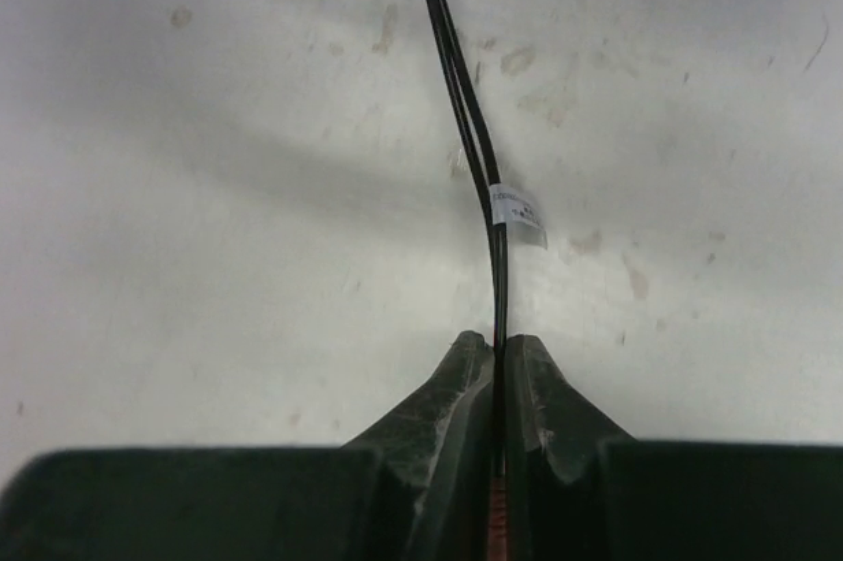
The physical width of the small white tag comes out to 0.5 in.
